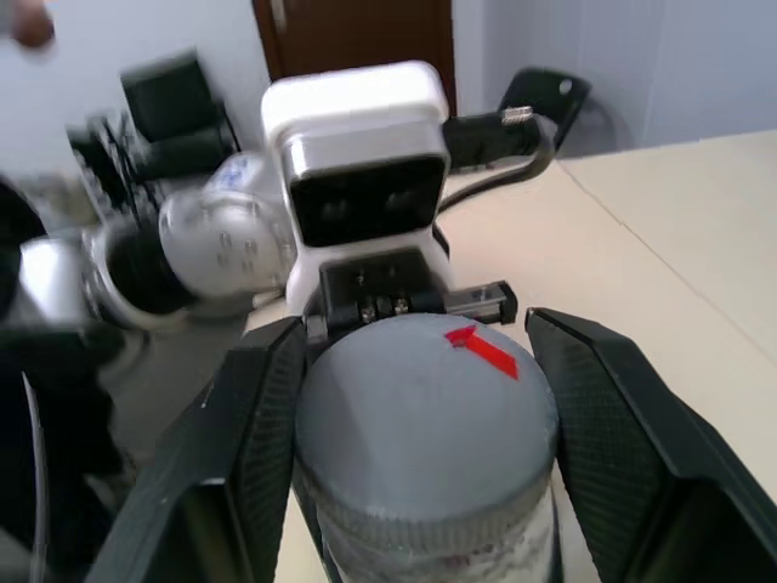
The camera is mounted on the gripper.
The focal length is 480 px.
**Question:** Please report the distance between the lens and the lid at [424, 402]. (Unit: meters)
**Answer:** 0.082 meters or so.

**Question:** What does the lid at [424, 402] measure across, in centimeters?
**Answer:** Just about 4.4 centimeters.

